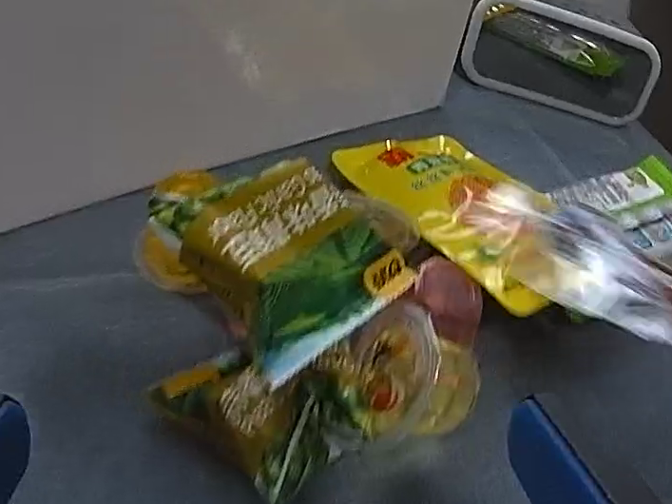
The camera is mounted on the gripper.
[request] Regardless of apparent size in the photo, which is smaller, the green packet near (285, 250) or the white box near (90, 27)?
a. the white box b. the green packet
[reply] b. the green packet
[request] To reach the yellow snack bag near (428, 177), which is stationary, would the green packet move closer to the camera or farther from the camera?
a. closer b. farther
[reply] b. farther
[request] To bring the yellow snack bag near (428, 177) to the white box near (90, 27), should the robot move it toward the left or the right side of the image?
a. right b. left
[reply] b. left
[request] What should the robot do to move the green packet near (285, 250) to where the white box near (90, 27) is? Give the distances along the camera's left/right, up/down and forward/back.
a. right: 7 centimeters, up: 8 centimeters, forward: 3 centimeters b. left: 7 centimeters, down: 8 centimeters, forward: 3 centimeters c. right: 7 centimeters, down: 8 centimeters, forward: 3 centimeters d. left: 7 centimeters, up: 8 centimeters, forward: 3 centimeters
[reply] d. left: 7 centimeters, up: 8 centimeters, forward: 3 centimeters
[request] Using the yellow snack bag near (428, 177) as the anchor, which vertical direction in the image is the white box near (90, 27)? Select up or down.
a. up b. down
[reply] a. up
